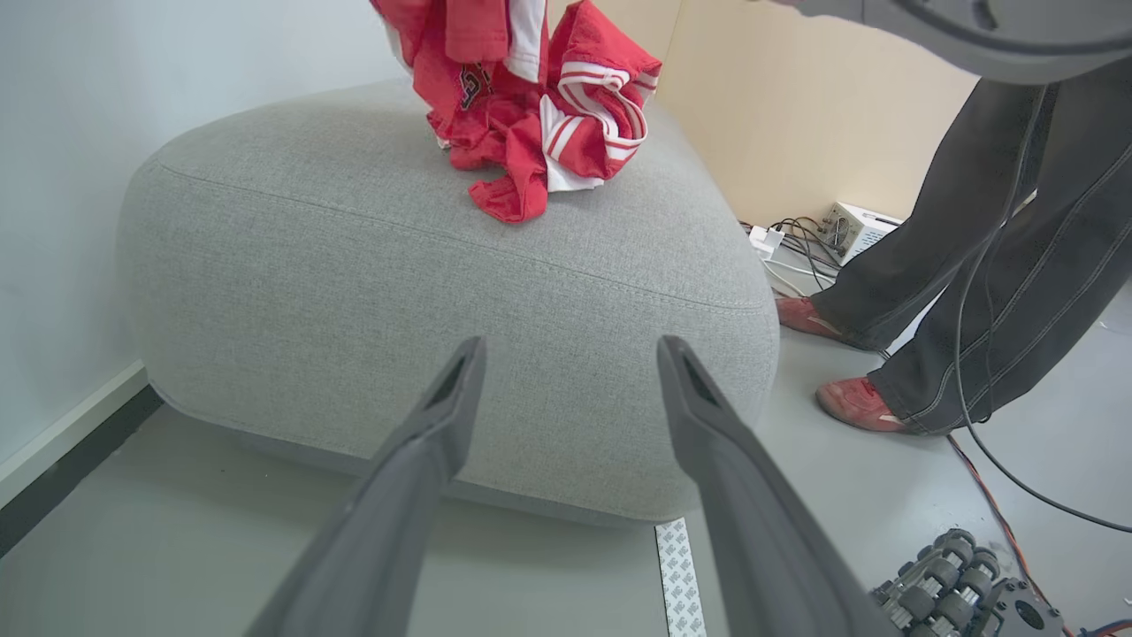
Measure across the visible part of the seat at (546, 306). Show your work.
Physical size ≈ 51.3 cm
Opposite edges: (118, 272), (777, 325)
Size in the image = sqrt((777 - 118)^2 + (325 - 272)^2) = 661 px
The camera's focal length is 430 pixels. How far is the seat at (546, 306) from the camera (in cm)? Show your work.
Depth = focal length * physical size / size in the image = 430 * 51.3 / 661 = 33.4 cm
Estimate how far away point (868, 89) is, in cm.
135.6
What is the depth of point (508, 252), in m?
0.31
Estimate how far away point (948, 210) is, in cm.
69.2
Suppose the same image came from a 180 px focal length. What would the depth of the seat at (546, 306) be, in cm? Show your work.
Depth = focal length * physical size / size in the image = 180 * 51.3 / 661 = 14.0 cm
